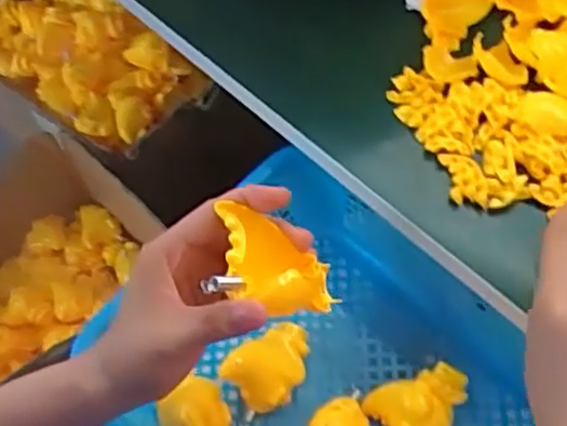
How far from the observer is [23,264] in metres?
1.08

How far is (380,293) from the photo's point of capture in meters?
0.58

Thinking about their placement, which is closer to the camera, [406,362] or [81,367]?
[81,367]

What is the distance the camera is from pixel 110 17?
1.06 metres

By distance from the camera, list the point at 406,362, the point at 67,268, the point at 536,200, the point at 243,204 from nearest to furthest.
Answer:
the point at 243,204
the point at 536,200
the point at 406,362
the point at 67,268

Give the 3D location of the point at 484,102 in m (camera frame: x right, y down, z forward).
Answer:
(0.134, -0.074, 0.488)

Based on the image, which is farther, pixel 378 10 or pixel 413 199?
pixel 378 10

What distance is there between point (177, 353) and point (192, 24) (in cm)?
28.4

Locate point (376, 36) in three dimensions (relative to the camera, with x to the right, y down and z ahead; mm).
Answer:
(69, -132, 551)

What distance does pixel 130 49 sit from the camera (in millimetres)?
1034

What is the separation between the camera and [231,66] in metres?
0.54

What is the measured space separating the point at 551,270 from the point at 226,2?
0.35 metres

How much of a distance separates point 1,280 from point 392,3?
77.0 centimetres

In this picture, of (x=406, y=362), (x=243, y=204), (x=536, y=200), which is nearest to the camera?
(x=243, y=204)

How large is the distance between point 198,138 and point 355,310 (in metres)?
0.47

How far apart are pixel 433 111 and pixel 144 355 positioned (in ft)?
0.83

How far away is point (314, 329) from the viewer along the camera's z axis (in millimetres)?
579

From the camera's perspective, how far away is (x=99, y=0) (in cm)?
107.7

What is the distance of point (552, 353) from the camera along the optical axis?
0.32 metres

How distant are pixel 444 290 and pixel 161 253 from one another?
262mm

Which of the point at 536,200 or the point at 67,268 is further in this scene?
the point at 67,268

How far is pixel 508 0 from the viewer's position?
0.55 metres

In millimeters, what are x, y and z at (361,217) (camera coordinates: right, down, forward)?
(63, 4, 592)
